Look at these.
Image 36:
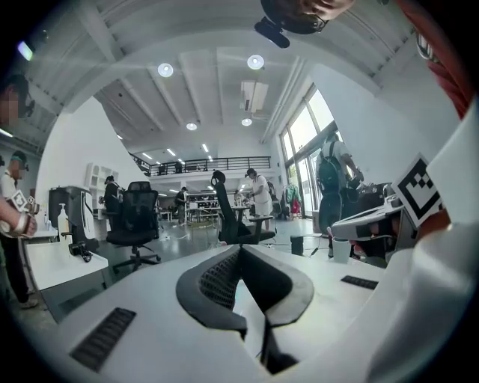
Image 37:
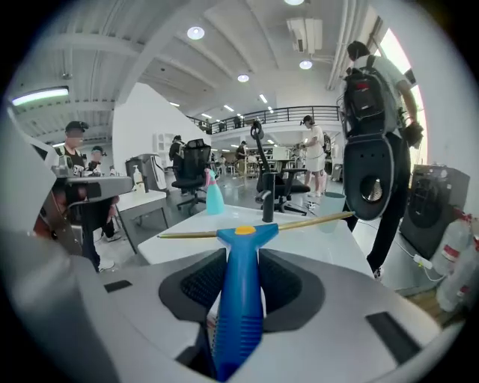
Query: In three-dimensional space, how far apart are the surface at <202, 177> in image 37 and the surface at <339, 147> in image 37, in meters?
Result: 6.76 meters
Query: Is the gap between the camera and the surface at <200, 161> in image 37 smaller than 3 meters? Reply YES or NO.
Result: YES
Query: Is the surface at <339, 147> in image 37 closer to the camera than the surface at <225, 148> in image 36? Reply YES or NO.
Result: YES
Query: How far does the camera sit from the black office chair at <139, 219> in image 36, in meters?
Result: 1.28 meters
